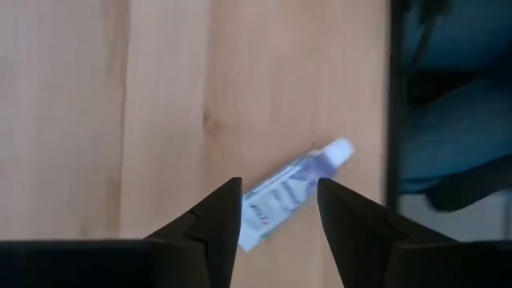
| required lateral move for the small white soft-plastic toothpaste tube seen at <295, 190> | right |
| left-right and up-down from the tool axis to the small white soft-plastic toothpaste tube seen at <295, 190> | right by 1.5 cm, then down by 3.2 cm |
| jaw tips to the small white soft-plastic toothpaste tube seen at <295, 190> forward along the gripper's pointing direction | 5.7 cm |
